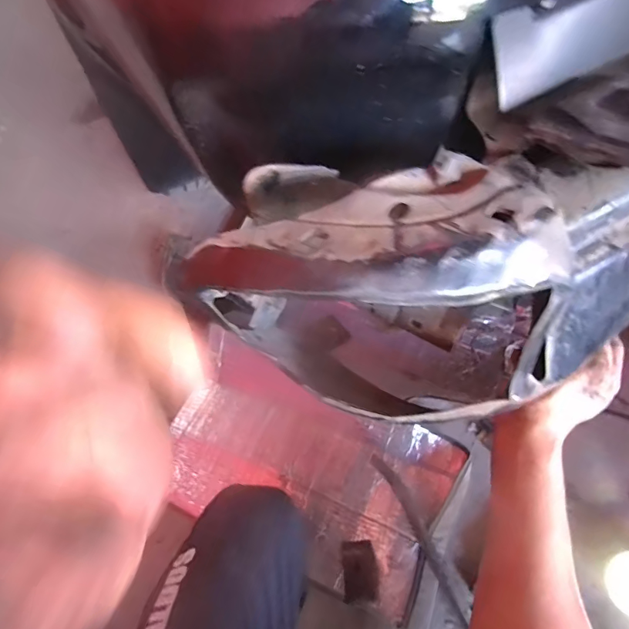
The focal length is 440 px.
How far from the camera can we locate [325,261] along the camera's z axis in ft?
0.67

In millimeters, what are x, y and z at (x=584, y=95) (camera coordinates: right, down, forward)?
(162, -131, 259)

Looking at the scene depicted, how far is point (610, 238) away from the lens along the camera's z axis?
29.0 centimetres

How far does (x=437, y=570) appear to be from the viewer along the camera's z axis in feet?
2.37

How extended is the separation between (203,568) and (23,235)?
105.3 centimetres

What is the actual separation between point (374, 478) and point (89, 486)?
721 millimetres

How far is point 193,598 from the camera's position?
1.649 ft

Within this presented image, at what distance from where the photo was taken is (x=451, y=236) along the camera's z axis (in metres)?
0.20

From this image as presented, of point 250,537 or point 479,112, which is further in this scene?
point 250,537

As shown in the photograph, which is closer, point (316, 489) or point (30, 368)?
point (30, 368)

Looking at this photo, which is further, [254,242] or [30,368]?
[254,242]

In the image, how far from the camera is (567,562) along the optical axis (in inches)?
12.63

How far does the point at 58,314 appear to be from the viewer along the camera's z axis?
0.14 m

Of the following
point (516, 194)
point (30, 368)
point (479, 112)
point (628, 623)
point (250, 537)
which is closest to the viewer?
point (30, 368)

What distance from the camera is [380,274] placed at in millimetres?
198

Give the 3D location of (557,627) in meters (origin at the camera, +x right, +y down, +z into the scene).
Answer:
(0.168, 0.216, 0.296)

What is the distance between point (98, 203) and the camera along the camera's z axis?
1223 mm

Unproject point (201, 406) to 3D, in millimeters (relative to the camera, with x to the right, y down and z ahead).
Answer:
(-233, 192, 923)

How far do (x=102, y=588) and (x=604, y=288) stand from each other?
326 millimetres

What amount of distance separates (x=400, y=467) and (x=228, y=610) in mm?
413

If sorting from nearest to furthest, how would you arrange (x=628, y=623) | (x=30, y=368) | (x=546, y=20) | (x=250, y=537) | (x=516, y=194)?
1. (x=30, y=368)
2. (x=516, y=194)
3. (x=546, y=20)
4. (x=250, y=537)
5. (x=628, y=623)

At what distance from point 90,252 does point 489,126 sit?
1175 mm

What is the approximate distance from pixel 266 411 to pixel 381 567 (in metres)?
0.35
